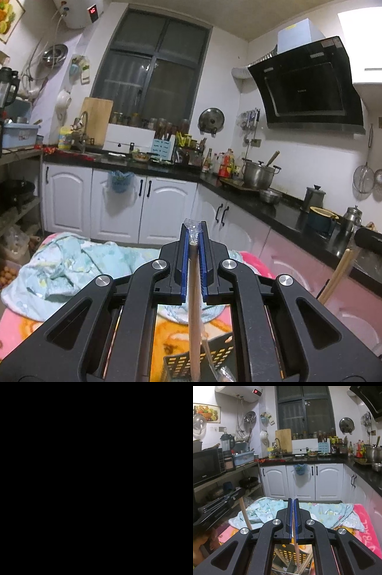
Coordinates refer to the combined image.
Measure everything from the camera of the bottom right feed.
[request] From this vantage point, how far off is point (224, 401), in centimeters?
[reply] In camera coordinates, point (224, 401) has a depth of 100.9 cm.
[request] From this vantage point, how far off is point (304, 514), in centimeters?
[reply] In camera coordinates, point (304, 514) has a depth of 9.5 cm.
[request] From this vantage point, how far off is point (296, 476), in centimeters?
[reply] In camera coordinates, point (296, 476) has a depth of 148.4 cm.
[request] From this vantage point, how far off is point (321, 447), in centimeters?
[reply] In camera coordinates, point (321, 447) has a depth of 171.6 cm.
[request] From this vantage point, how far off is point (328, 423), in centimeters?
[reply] In camera coordinates, point (328, 423) has a depth of 161.9 cm.
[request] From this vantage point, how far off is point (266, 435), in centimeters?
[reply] In camera coordinates, point (266, 435) has a depth of 175.1 cm.
